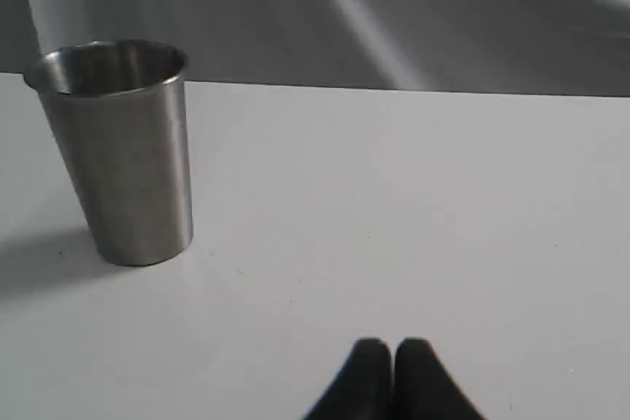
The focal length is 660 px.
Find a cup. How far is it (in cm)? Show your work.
Pixel: (132, 158)
Opposite edges: (104, 41), (111, 262)
Size in the image = sqrt((111 - 104)^2 + (262 - 41)^2) = 221 px
Real size: about 14.0 cm
Distance = focal length * real size / size in the image = 660 * 14.0 / 221 = 41.8 cm
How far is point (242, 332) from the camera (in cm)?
38.8
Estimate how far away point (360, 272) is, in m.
0.439
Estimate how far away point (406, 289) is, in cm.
42.5
